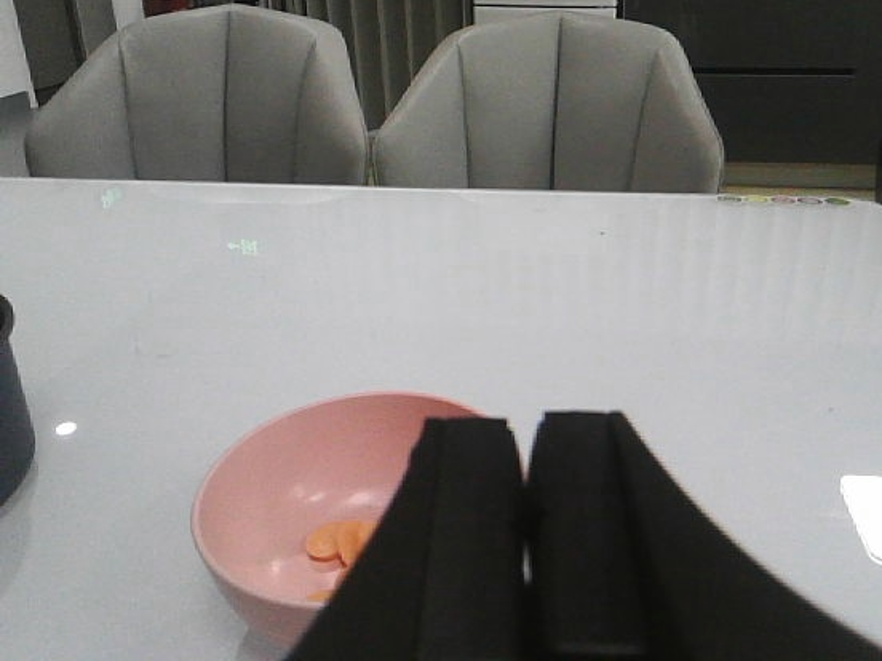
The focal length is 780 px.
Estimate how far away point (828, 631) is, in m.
0.07
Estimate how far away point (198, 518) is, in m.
0.35
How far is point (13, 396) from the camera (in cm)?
42.3
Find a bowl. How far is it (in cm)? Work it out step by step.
Position in the image: (325, 462)
Endpoints: (250, 431), (361, 518)
Span in the image = sqrt((361 - 250)**2 + (518 - 431)**2) = 141 px
Actual span ~ 7.1 cm
Depth = focal length * actual span / span in the image = 780 * 7.1 / 141 = 39.3 cm
